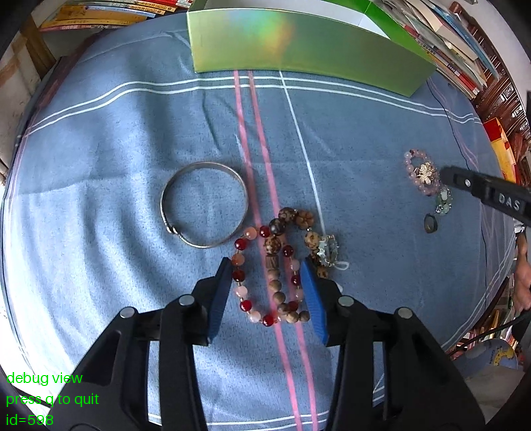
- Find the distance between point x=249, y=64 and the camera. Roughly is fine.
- By my estimate, point x=249, y=64 is 163 mm from the camera.
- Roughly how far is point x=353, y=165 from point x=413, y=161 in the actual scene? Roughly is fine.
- Between point x=353, y=165 and point x=413, y=161, the distance is 88 mm.
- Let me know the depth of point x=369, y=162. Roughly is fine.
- In this image, the depth of point x=369, y=162 is roughly 162 mm.
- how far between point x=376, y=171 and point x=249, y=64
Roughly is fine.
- The straight-line distance between point x=376, y=171 and point x=249, y=64 is 157 mm.
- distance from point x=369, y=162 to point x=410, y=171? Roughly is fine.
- The actual distance between point x=369, y=162 and point x=410, y=171 is close to 54 mm.
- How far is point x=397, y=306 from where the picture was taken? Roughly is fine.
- The scene depth at point x=397, y=306 is 134 mm.
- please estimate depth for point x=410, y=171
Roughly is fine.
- By my estimate, point x=410, y=171 is 167 mm from the camera.
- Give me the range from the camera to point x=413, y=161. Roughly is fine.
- The z-distance from the camera to point x=413, y=161 is 173 mm.
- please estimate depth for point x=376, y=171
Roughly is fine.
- The distance from the camera to point x=376, y=171 is 161 mm.
